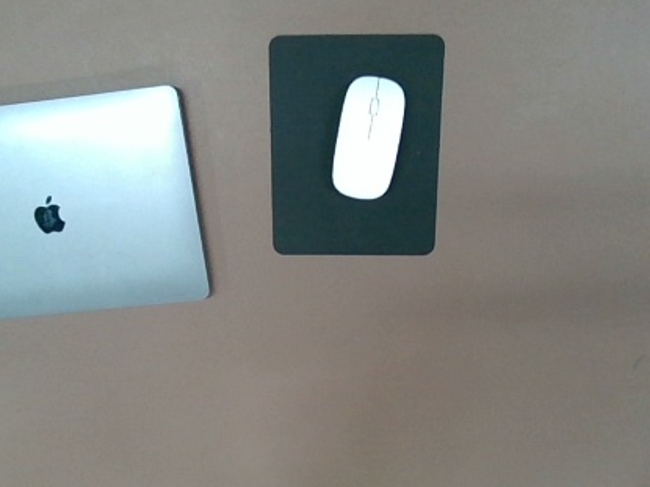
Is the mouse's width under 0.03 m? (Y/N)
N
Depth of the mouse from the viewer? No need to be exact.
The mouse has a depth from the camera of 0.56 m.
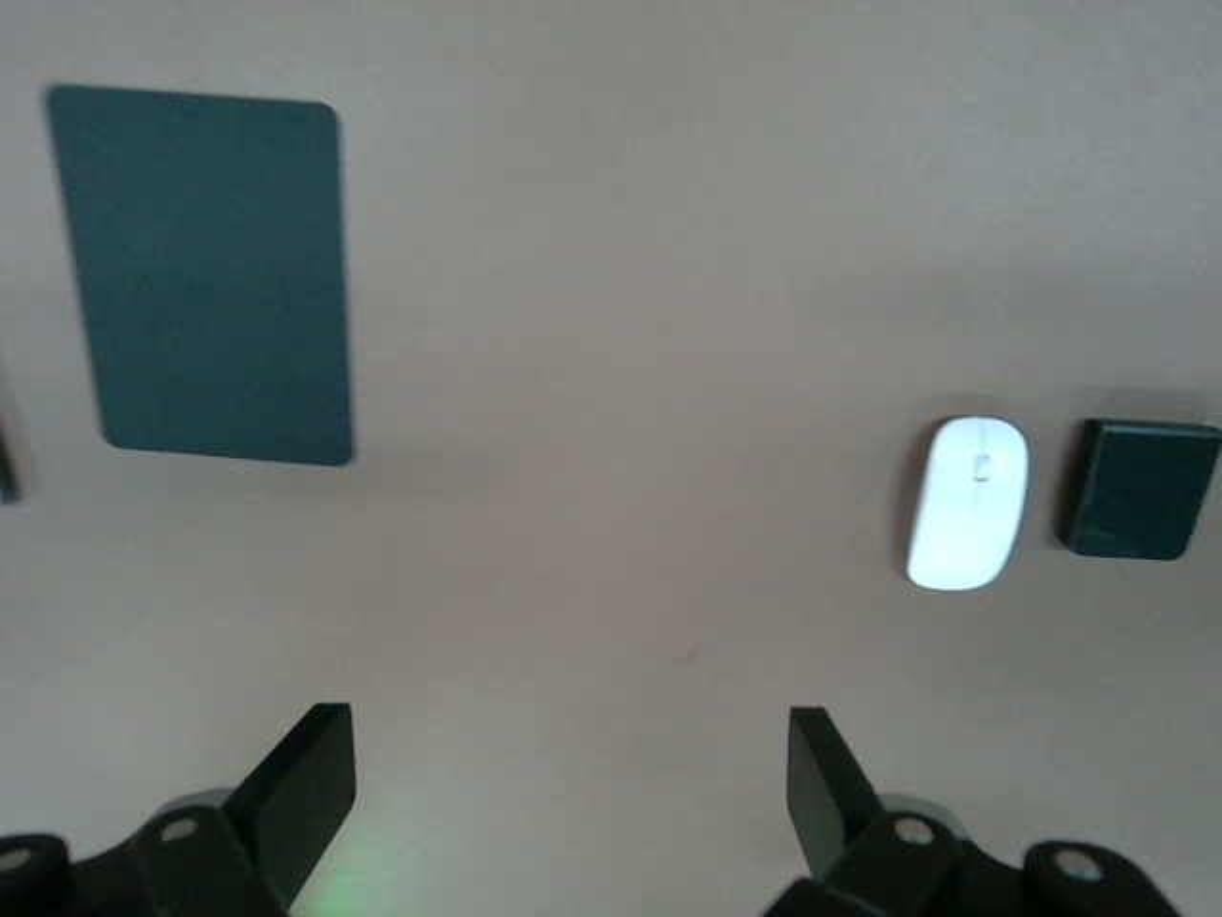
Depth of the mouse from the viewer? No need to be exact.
The mouse has a depth from the camera of 0.43 m.
